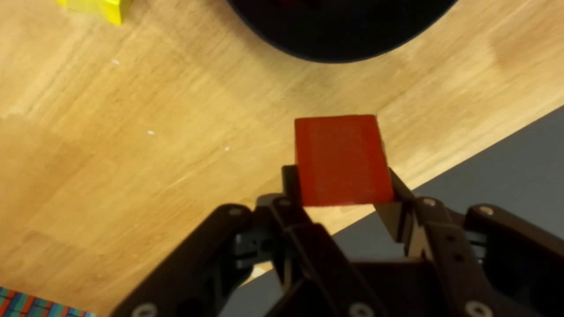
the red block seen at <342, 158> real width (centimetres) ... 4.0
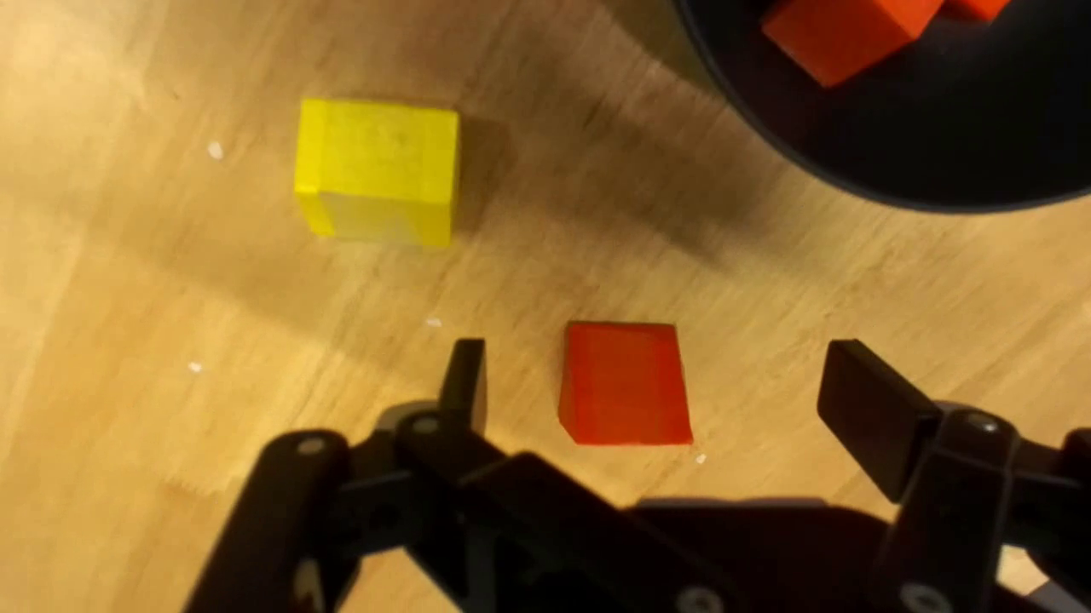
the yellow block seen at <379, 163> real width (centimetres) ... 4.1
